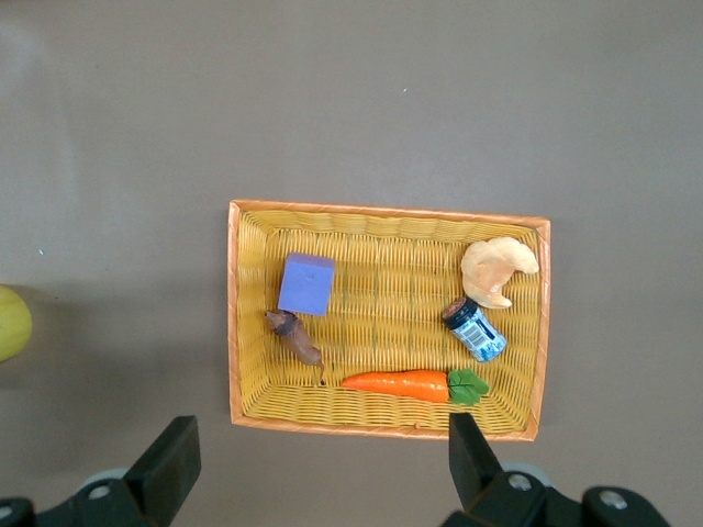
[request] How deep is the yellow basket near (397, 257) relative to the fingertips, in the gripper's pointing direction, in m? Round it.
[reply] Approx. 0.42 m.
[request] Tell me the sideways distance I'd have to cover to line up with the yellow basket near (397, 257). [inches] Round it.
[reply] 3 in to the right.
